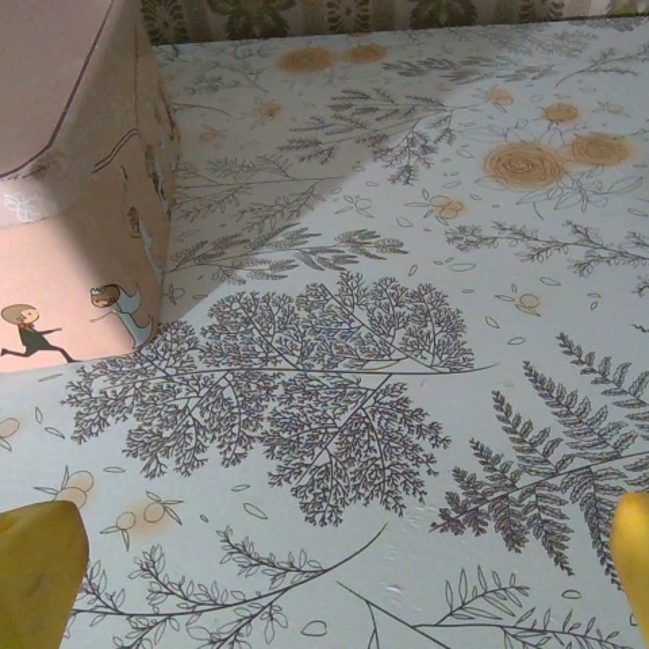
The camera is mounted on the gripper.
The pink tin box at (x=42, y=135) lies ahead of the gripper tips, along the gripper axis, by 3.9 inches.
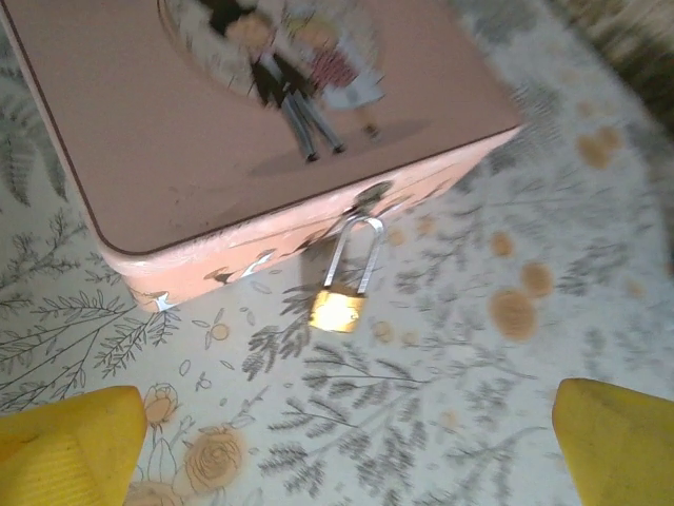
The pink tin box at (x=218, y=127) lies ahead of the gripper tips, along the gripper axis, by 4.6 inches.
